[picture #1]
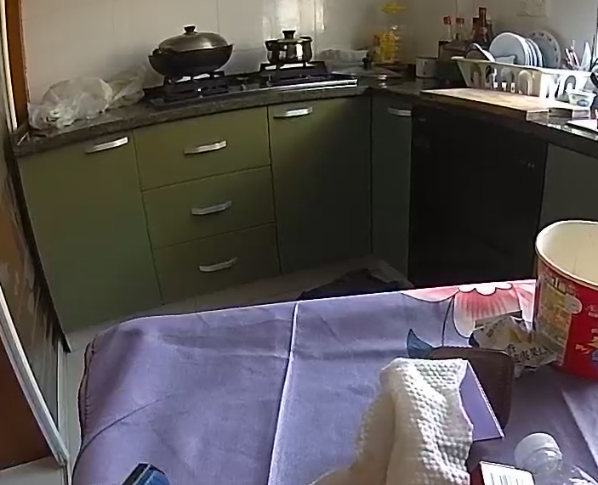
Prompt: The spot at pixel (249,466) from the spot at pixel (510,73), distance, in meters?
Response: About 1.5 metres

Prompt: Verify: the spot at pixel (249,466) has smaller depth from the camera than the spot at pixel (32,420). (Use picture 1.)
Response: Yes

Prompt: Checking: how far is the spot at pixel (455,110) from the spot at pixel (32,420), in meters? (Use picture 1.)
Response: About 1.5 metres

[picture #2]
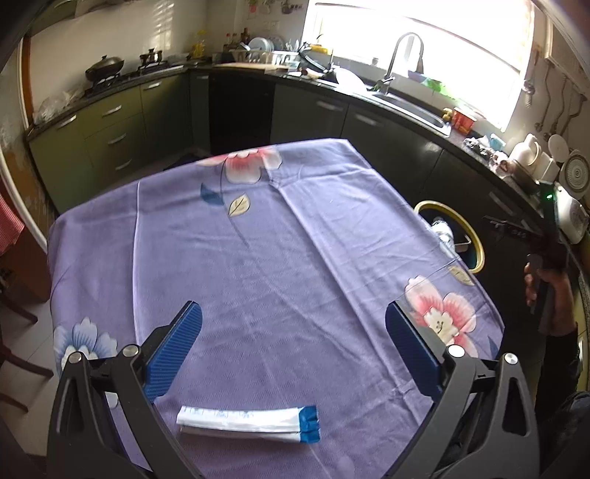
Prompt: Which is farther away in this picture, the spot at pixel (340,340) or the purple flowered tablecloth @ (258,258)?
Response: The purple flowered tablecloth @ (258,258)

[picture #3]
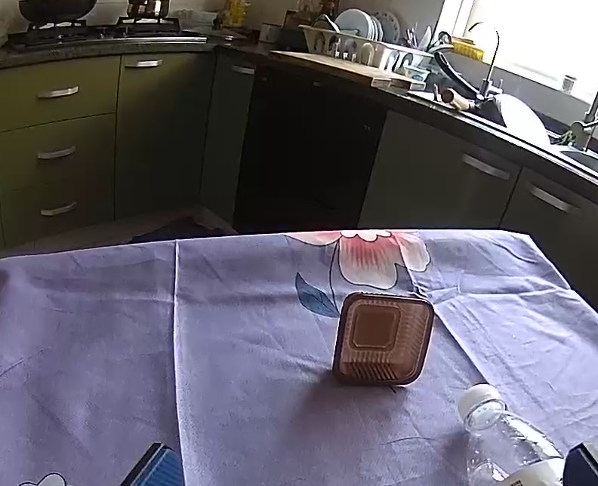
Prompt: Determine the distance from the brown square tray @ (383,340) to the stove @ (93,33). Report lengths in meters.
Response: About 1.7 metres

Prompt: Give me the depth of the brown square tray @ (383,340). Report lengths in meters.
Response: About 0.3 metres

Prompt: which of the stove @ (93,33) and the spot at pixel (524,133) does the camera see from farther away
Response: The stove @ (93,33)

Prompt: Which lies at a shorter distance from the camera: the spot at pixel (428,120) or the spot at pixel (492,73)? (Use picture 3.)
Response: The spot at pixel (428,120)

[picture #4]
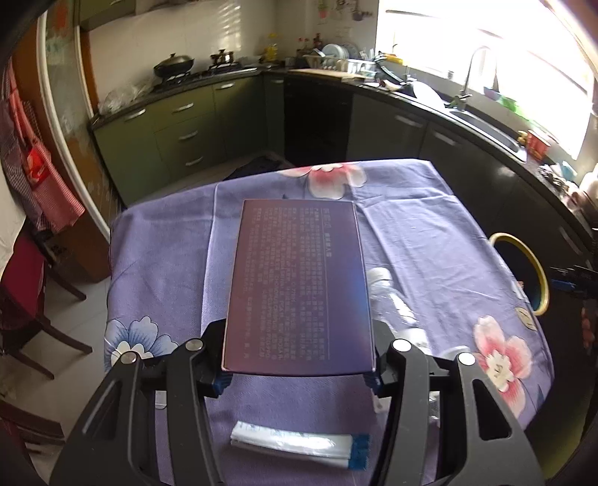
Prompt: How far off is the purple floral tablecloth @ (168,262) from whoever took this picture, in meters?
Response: About 0.3 metres

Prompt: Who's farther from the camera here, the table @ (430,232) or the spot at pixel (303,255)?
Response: The table @ (430,232)

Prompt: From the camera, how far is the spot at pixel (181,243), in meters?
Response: About 0.3 metres

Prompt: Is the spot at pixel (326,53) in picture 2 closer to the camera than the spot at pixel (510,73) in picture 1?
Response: Yes

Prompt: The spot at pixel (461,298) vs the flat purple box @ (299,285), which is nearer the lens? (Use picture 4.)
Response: The flat purple box @ (299,285)

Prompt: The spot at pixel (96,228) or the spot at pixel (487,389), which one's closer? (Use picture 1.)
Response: The spot at pixel (487,389)

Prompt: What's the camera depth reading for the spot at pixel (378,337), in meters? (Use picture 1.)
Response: About 0.5 metres

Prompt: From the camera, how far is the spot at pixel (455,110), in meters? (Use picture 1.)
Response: About 1.4 metres

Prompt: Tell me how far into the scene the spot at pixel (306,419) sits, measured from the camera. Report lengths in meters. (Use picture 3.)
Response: About 0.3 metres

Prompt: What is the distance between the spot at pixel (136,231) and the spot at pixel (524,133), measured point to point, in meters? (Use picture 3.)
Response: About 1.5 metres

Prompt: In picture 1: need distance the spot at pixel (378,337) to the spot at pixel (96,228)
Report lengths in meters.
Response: About 1.4 metres

